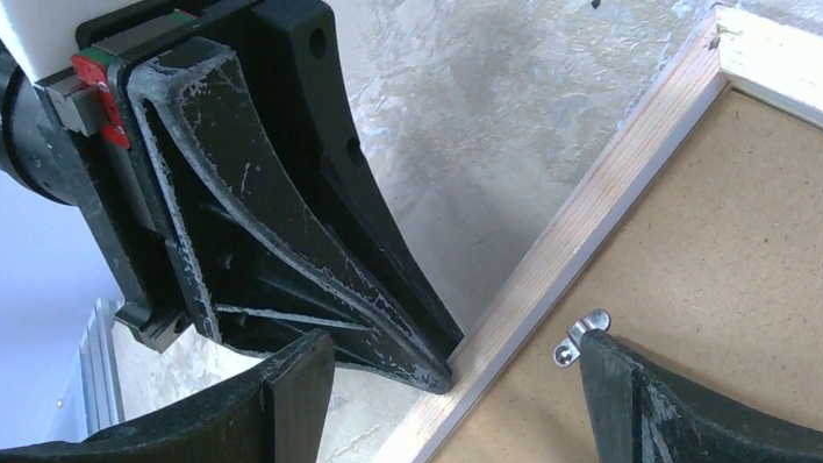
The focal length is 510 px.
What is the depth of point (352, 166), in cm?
15.0
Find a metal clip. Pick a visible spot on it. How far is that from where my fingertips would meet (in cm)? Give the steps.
Where the fingertips would meet: pixel (457, 339), depth ≈ 15.0 cm
Metal clip: pixel (599, 320), depth ≈ 15.3 cm
Ahead = object depth - fingertip depth = 15.3 - 15.0 = 0.3 cm
Right of the fingertips ≈ 4.3 cm
Down from the fingertips ≈ -0.5 cm
Total distance = √(ahead² + right² + down²) = √(0.3² + 4.3² + (-0.5)²) = 4.3 cm
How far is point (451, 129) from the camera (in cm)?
22.4
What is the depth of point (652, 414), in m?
0.095
